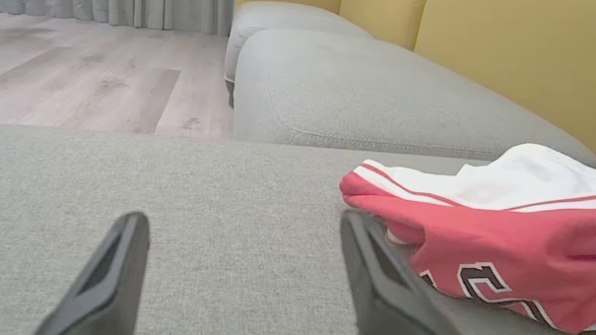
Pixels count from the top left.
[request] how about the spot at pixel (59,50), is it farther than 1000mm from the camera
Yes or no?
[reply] Yes
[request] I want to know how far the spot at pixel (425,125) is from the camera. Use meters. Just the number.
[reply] 0.789
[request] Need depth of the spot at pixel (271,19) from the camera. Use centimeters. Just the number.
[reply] 197.6
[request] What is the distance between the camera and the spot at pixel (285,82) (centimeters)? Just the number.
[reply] 94.9
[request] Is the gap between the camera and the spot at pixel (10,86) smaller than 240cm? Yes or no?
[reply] Yes
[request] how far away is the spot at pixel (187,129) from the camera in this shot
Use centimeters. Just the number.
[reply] 165.5
